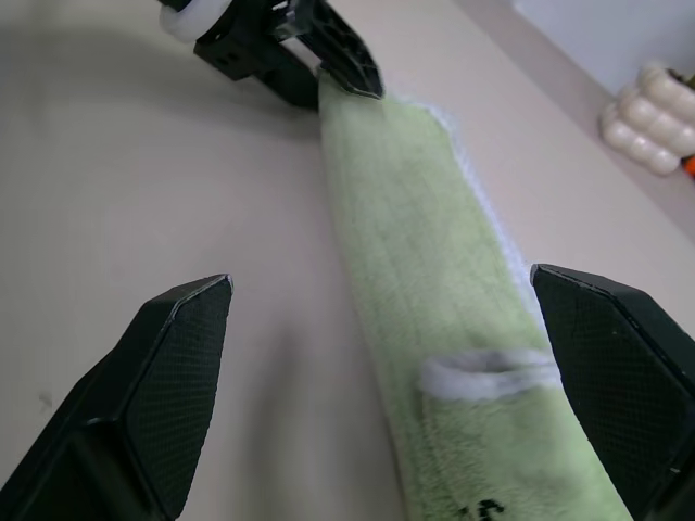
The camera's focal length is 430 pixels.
Q1. please estimate depth for the point at (479, 233)
(in cm) Leave out the unit.
A1. 22.5

Q2. Could you estimate how far the point at (147, 454) is from the camera? (in cm) Leave out the unit.
A2. 6.2

Q3. Estimate the camera's range to the point at (168, 406). (in cm) Leave out the unit.
A3. 6.8

Q4. What's the distance to the point at (443, 113) from the camera position? (in cm) Leave out the unit.
A4. 31.8

Q5. distance from the point at (479, 233) to the point at (147, 454)? (in cm) Leave out the unit.
A5. 19.6

Q6. what depth is the point at (568, 307) at
(in cm) Leave out the unit.
A6. 8.9

Q7. What's the distance from my viewpoint to the point at (510, 304)? (in cm) Leave out the unit.
A7. 19.3

Q8. What depth does the camera see the point at (378, 173) at? (in cm) Leave out the unit.
A8. 23.1

